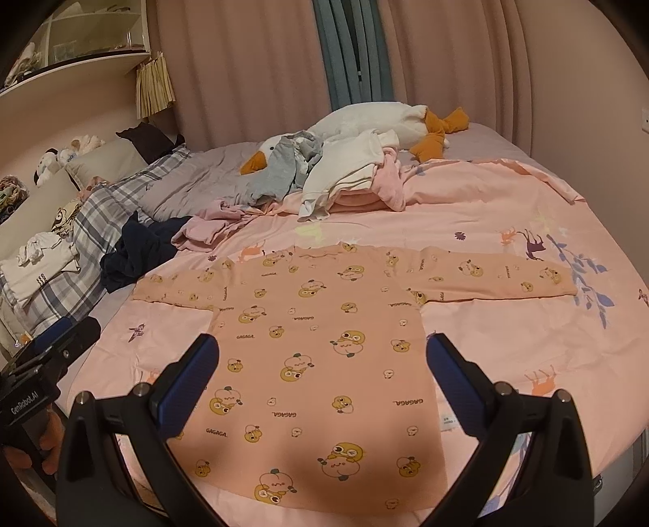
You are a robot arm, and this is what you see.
estimated depth of the small orange long-sleeved shirt at (320, 336):
35.7 centimetres.
the pink bedspread at (527, 344) distance to camera:
26.2 centimetres.
Euclidean distance the pink bedspread at (527, 344) to pixel (406, 424):
21.6 centimetres.
pixel (290, 260) vs pixel (406, 424) nearer camera:
Pixel (406, 424).
farther object (pixel (237, 393) | pixel (127, 296)):
Pixel (127, 296).
